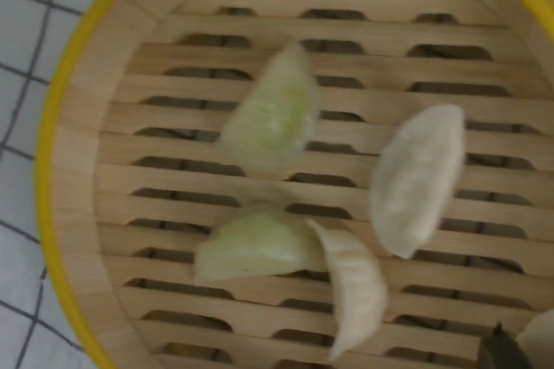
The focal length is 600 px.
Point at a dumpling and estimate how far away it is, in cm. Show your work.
Pixel: (419, 164)
Edge pixels: (384, 247), (448, 104)
Span in the image = sqrt((448 - 384)^2 + (247 - 104)^2) = 157 px
Physical span: about 6.1 cm
Depth = focal length * physical span / span in the image = 600 * 6.1 / 157 = 23.3 cm
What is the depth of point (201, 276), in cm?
26.5
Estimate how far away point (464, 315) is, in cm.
24.9
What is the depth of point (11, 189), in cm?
32.4
